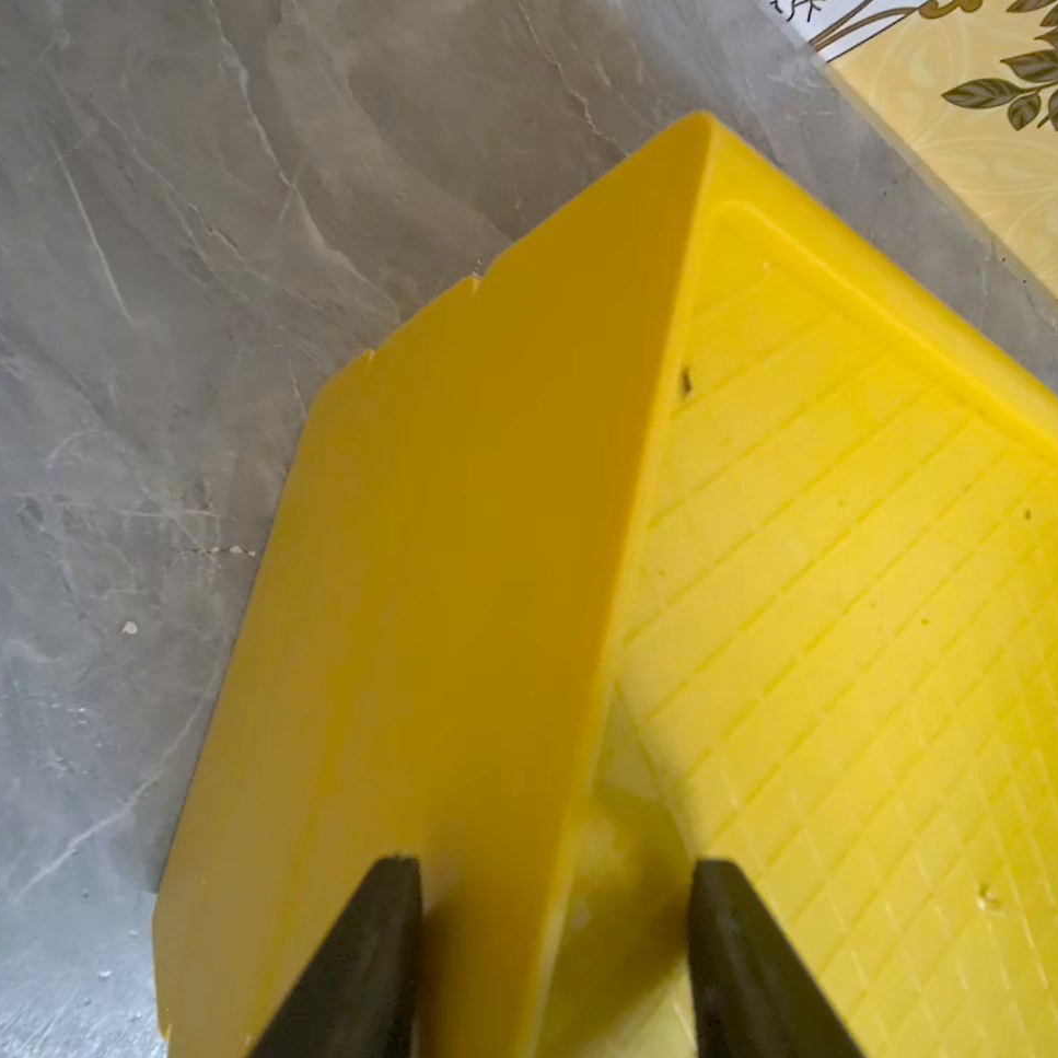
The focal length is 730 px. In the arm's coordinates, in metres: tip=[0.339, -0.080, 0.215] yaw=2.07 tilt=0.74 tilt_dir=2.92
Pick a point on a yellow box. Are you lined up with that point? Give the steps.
Yellow box: pixel (714, 573)
Going straight down, the gripper lands at: (542, 904)
Offset right in the image ≈ 0.022 m
Offset up in the image ≈ 0.040 m
Image right, in the arm's axes = (cos(yaw), sin(yaw)) = (cos(2.07), sin(2.07)) = (-0.479, 0.878)
Image up, in the arm's axes = (-sin(yaw), cos(yaw)) = (-0.878, -0.479)
Move = offset right * image right + offset up * image up = 0.022 * (-0.479, 0.878) + 0.040 * (-0.878, -0.479) = (-0.046, 0.000) m
New position = tip + move = (0.339, -0.080) + (-0.046, 0.000) = (0.293, -0.080) m
Length of the move = sqrt((-0.046)^2 + 0.000^2) = 0.046 m
Lined up (within 0.02 m)? 0.046 >= 0.02, so no
